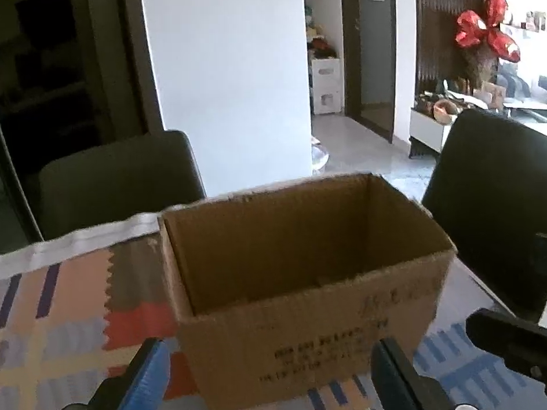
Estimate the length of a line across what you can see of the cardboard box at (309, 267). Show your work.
Real span ≈ 20.0 cm
Edges: (291, 184), (334, 379)
Span in the image = √((334 − 291)² + (379 − 184)²) = 200 px
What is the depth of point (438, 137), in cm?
208.1
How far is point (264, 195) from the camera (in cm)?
35.3
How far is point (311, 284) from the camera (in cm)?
44.7
